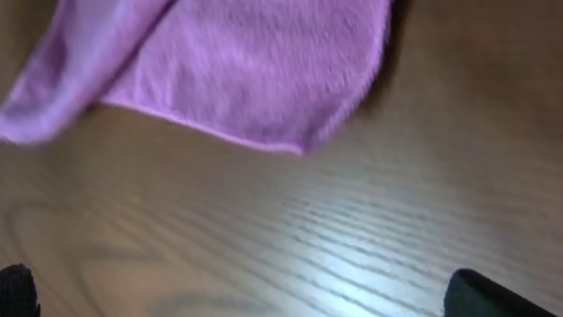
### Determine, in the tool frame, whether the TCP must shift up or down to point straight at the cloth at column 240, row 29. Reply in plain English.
For pointing at the cloth at column 240, row 29, the required vertical shift in the end effector's frame is up.

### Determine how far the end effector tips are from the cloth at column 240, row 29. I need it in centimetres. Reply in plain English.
Distance from the claw tips to the cloth is estimated at 14.2 centimetres.

